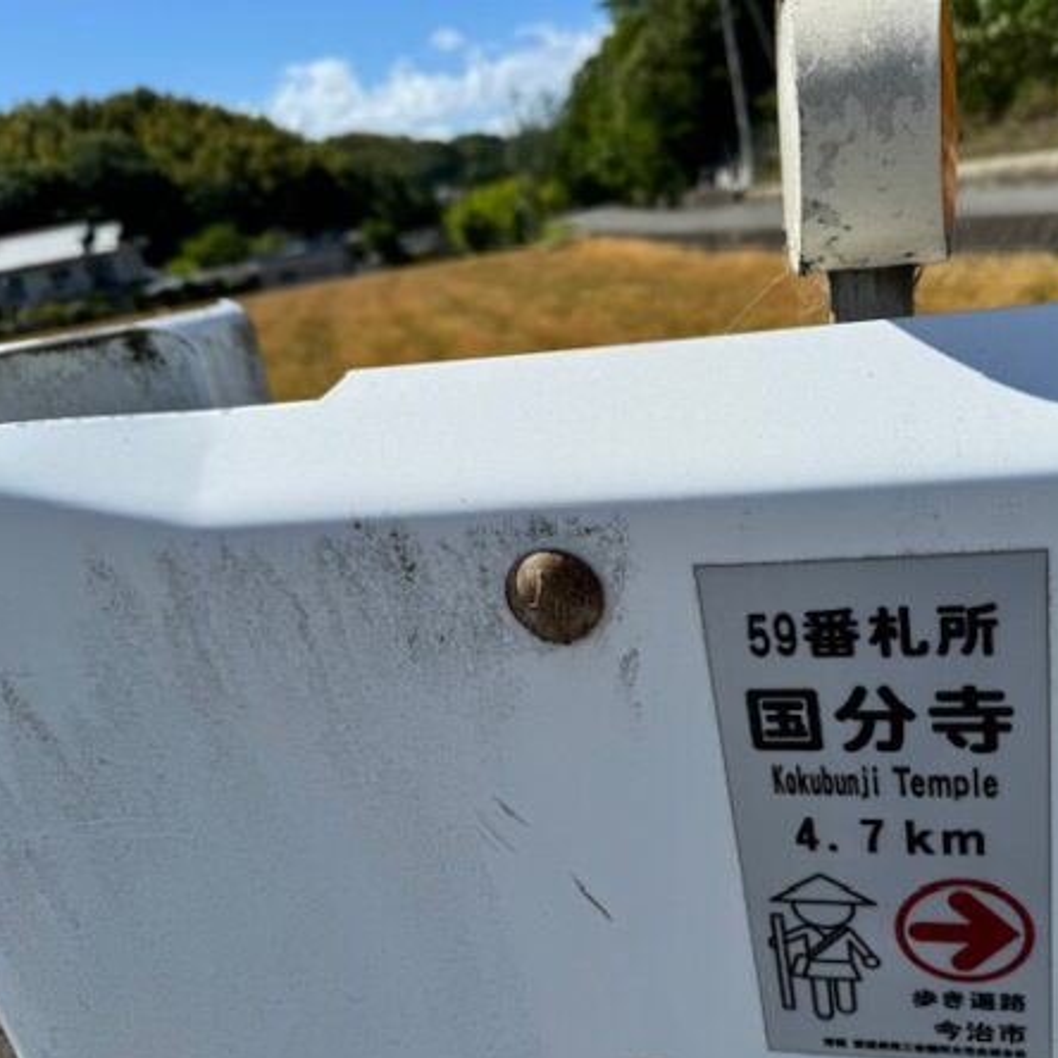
Not the length, the width: how wide is the sign sticker on guardrail? -> 8.7 centimetres.
How long is the sign sticker on guardrail at its longest point? -> 13.9 centimetres.
How far does the camera sit from the sign sticker on guardrail? -> 37.0 centimetres.
